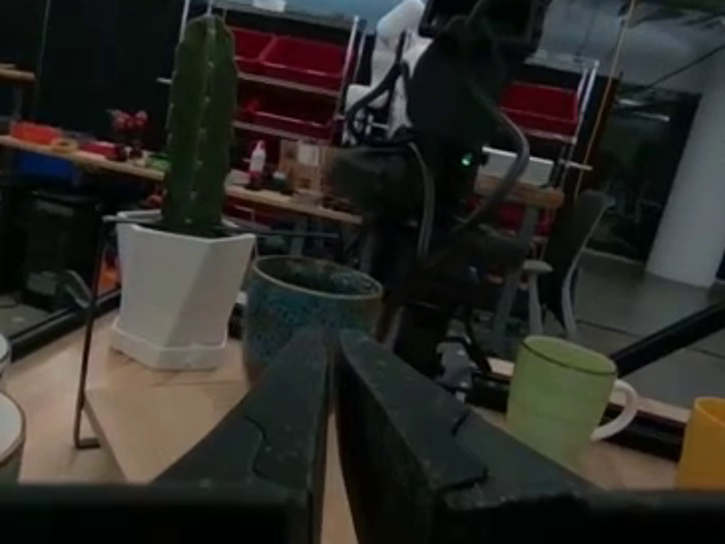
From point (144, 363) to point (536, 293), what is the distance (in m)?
2.56

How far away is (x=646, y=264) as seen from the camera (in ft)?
16.88

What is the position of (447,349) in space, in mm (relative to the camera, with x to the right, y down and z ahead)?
(96, 91, 778)

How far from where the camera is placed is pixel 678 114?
4.92m

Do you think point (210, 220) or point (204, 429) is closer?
point (204, 429)

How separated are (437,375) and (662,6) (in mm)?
4935

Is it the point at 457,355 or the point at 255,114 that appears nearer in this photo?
the point at 457,355

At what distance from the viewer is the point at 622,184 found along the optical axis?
5017mm

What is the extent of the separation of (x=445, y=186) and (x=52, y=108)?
4.11 meters

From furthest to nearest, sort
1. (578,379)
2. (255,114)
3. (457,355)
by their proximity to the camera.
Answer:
(255,114) > (457,355) > (578,379)

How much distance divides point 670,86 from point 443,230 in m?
5.04

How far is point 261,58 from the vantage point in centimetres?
364.9

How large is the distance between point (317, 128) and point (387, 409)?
3.57 meters

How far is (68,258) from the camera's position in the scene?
2884mm

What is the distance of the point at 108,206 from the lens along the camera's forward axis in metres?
2.97

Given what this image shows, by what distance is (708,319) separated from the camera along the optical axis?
69.1 cm

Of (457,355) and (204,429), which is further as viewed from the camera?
(457,355)

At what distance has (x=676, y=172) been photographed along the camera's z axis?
16.381 ft

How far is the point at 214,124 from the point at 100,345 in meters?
0.26

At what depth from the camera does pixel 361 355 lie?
0.09 metres

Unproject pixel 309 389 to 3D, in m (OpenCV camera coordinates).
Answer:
(-0.007, 0.015, 0.081)

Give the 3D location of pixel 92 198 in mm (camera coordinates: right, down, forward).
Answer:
(-1282, -349, 2923)

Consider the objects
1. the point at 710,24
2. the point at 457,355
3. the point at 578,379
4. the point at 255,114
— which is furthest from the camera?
the point at 710,24
